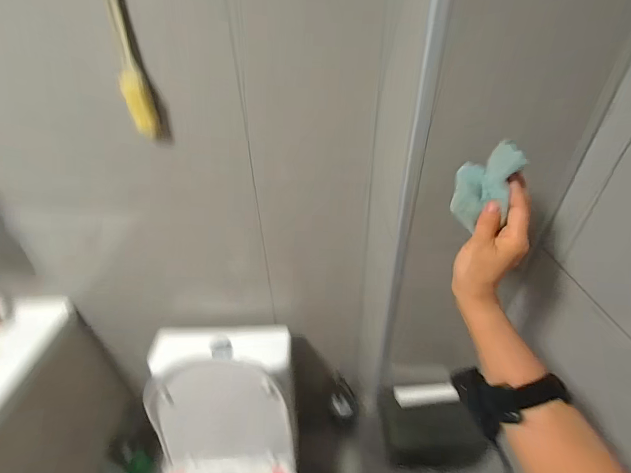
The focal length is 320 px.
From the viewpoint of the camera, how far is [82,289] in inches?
37.56

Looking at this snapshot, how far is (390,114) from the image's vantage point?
604 millimetres

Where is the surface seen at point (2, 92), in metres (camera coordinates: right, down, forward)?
(-0.625, -0.288, 0.635)

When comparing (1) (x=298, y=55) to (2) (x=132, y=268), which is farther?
(2) (x=132, y=268)

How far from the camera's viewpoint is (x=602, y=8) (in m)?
0.37

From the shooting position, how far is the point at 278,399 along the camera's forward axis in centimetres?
83.2

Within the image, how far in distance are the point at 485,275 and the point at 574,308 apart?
0.23m

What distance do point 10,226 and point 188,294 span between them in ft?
1.58

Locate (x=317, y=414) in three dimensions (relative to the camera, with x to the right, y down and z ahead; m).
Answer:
(0.007, 0.649, 1.159)

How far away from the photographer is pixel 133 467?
1.15 m

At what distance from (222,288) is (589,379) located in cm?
86.1

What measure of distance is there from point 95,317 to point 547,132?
1.22m

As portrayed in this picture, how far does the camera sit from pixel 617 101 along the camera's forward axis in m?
0.38

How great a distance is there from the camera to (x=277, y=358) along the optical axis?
831 millimetres

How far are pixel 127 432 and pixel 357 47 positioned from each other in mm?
1404

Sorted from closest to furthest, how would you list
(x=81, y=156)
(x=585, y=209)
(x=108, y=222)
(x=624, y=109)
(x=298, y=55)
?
(x=624, y=109), (x=585, y=209), (x=298, y=55), (x=81, y=156), (x=108, y=222)

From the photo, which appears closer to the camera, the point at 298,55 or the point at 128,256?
the point at 298,55

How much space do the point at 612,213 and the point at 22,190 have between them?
1096mm

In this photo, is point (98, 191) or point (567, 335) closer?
point (567, 335)

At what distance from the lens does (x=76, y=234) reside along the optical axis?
0.88 m

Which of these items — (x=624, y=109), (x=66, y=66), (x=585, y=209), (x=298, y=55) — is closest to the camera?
(x=624, y=109)

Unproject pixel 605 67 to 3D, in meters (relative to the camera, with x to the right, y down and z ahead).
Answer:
(0.339, -0.197, 0.373)

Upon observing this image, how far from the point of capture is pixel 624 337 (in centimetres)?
37.6
